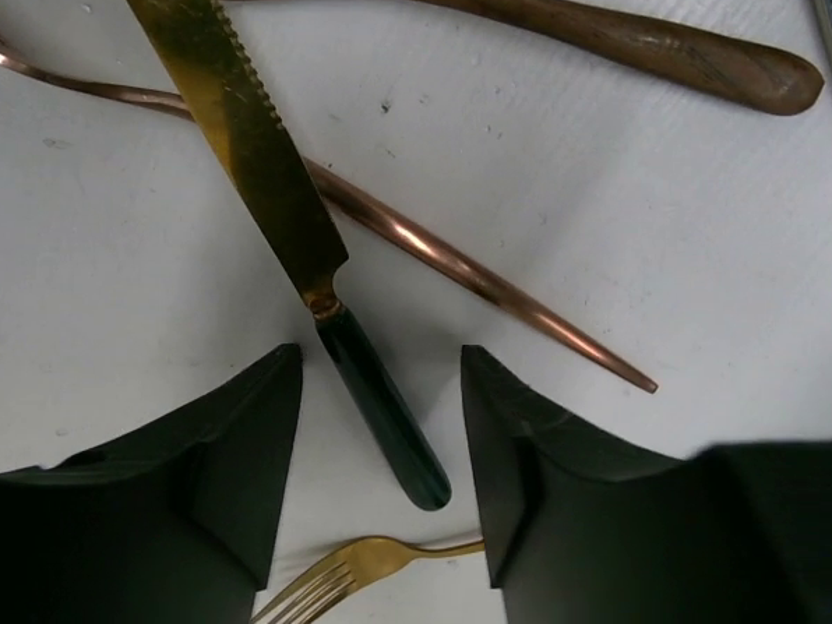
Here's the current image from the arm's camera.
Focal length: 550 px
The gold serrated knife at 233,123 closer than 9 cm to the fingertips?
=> yes
